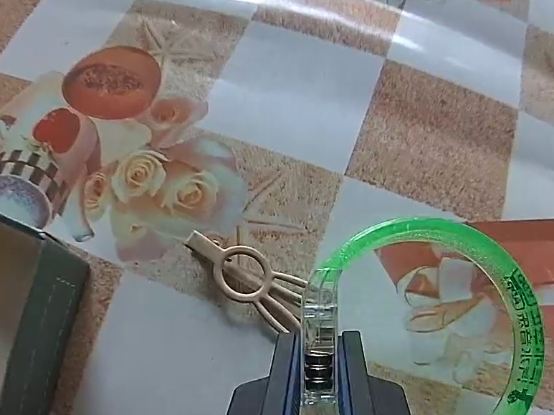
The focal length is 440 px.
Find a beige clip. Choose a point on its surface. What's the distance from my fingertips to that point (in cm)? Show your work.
Where the fingertips would meet: at (319, 346), depth ≈ 13.1 cm
Beige clip: at (265, 287), depth ≈ 15.2 cm
Forward = object depth − fingertip depth = 15.2 − 13.1 = 2.1 cm
Right of the fingertips ≈ -1.9 cm
Down from the fingertips ≈ -1.6 cm
Total distance = √(forward² + right² + down²) = √(2.1² + (-1.9)² + (-1.6)²) = 3.3 cm
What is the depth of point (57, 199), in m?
0.16
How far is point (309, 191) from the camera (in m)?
0.17
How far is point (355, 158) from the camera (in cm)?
17.3
